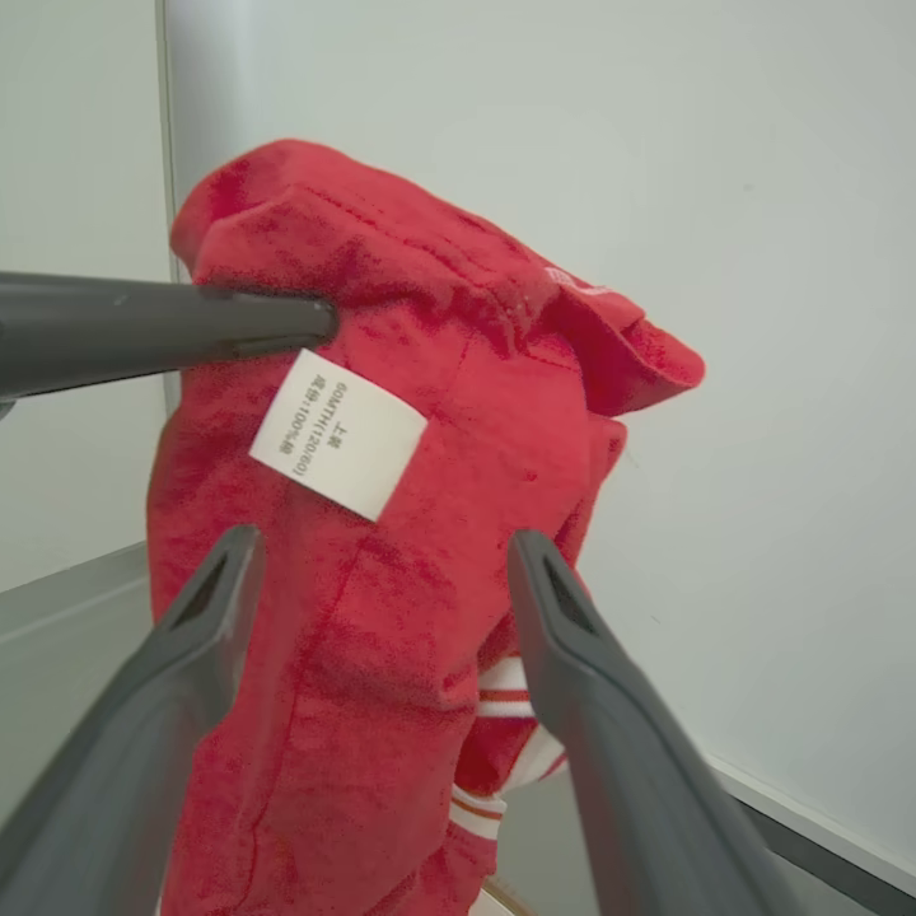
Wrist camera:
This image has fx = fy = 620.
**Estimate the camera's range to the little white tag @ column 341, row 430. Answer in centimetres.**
Roughly 12.9 centimetres.

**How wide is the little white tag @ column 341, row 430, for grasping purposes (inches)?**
Close to 1.2 inches.

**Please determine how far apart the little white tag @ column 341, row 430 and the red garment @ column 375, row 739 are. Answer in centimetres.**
roughly 6.8 centimetres

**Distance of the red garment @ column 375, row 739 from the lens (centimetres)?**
Approximately 13.7 centimetres.

